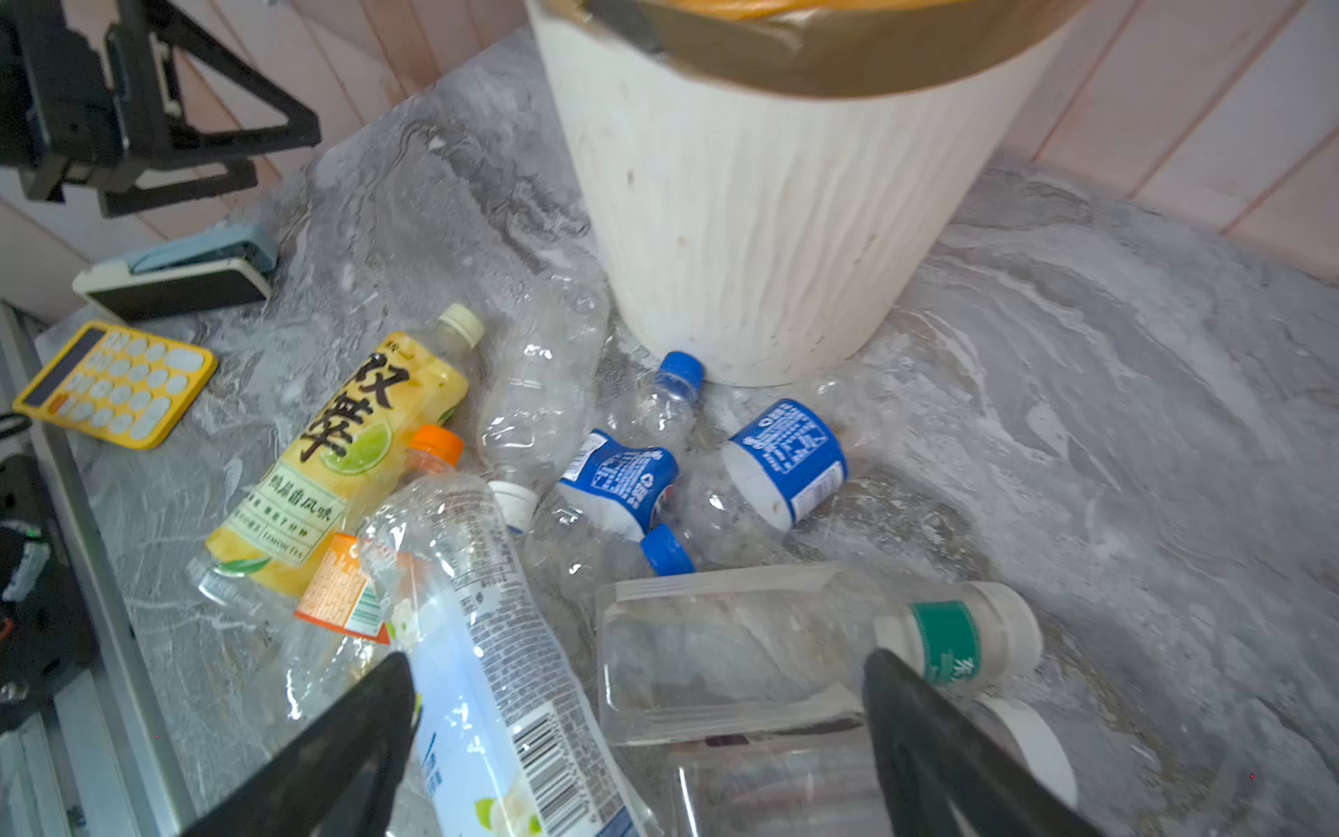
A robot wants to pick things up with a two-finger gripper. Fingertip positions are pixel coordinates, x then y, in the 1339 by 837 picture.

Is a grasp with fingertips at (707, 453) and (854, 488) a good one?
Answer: Yes

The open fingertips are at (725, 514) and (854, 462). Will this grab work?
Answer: Yes

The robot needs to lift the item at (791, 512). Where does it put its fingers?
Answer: [[709, 457], [853, 480]]

